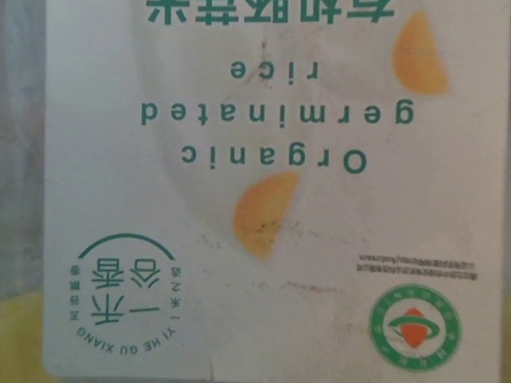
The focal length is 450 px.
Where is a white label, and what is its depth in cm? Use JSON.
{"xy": [278, 49], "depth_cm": 5.7}
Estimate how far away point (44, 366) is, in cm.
6.5
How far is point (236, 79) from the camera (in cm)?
5.8
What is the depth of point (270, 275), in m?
0.06
